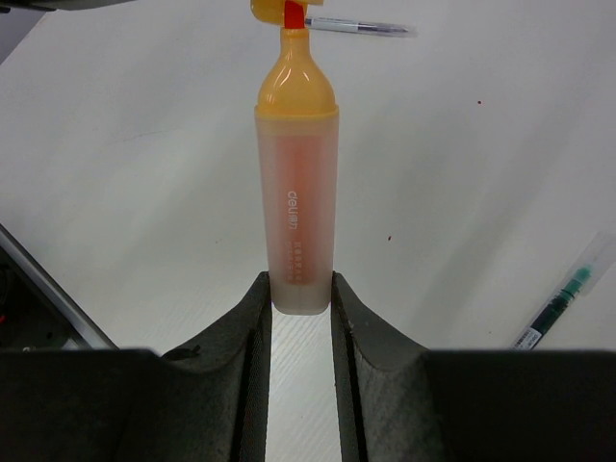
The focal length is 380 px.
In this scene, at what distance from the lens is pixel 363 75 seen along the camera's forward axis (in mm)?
342

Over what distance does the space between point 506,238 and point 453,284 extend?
0.169 ft

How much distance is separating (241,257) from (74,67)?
1.093ft

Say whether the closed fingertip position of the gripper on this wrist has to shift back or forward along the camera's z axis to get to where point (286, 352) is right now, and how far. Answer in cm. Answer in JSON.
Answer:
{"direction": "forward", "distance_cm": 13.7}

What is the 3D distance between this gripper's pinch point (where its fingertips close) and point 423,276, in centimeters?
15.7

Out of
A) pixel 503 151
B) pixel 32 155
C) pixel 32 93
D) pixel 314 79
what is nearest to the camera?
pixel 314 79

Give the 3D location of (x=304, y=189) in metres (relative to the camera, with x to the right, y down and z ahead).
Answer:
(-0.001, -0.013, 0.115)

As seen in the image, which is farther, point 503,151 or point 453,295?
point 503,151

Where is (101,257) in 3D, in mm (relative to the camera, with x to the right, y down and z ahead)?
(-194, 24, 353)

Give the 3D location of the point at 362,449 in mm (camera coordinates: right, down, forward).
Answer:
(11, 42, 71)

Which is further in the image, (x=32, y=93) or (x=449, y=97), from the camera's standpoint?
(x=32, y=93)

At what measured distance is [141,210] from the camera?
14.08 inches

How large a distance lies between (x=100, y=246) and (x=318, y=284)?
299 millimetres

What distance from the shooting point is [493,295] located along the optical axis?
0.863ft

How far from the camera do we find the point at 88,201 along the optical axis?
37.7cm

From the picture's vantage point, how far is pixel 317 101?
0.339ft

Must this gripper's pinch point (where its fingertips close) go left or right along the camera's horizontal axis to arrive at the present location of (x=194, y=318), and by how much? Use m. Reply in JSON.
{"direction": "left", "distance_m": 0.091}

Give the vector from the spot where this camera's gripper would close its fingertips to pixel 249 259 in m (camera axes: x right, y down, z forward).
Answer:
(-0.046, 0.002, 0.167)

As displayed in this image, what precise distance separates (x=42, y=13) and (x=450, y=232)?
58.8 centimetres

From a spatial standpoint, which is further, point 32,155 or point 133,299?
point 32,155

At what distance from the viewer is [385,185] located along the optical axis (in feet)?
1.004

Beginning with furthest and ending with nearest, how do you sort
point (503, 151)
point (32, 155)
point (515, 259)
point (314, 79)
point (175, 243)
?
point (32, 155) → point (175, 243) → point (503, 151) → point (515, 259) → point (314, 79)

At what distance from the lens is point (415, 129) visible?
314 millimetres

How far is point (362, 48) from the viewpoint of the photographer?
35.1 cm

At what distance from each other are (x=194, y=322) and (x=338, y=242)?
0.136 m

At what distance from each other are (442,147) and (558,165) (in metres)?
0.084

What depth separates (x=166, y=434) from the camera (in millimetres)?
44
